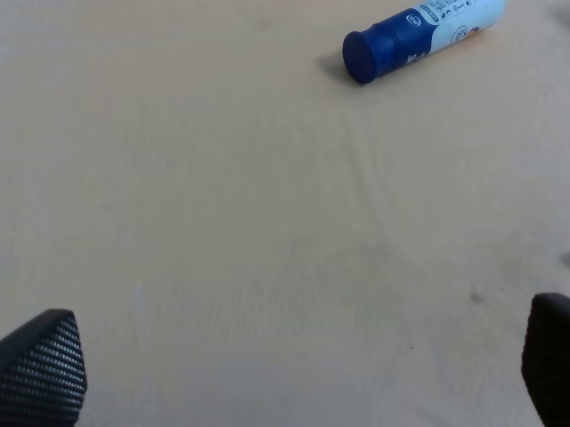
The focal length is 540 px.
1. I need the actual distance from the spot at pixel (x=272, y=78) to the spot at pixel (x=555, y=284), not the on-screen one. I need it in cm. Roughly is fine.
About 30 cm
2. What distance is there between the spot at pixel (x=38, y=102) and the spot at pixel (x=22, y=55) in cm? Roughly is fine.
About 7 cm
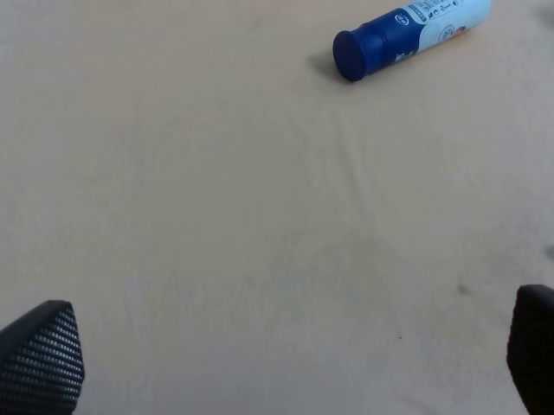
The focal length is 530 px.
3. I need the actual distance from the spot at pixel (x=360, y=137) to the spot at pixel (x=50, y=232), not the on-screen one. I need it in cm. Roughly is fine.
About 28 cm
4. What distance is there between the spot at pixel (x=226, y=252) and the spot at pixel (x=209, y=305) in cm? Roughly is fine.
About 5 cm
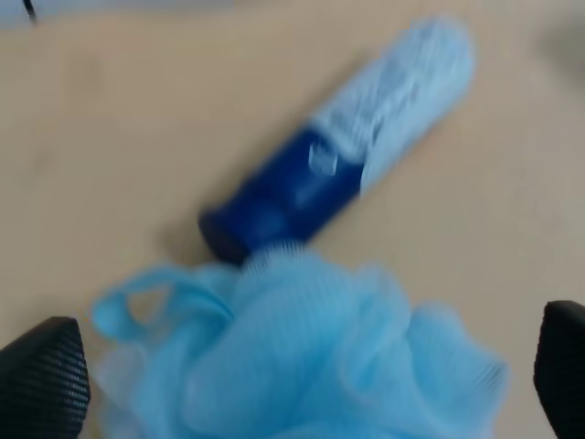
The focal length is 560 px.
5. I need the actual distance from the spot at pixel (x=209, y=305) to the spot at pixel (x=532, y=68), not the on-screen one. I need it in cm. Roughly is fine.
About 28 cm
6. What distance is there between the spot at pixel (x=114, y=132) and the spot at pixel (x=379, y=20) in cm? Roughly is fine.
About 19 cm
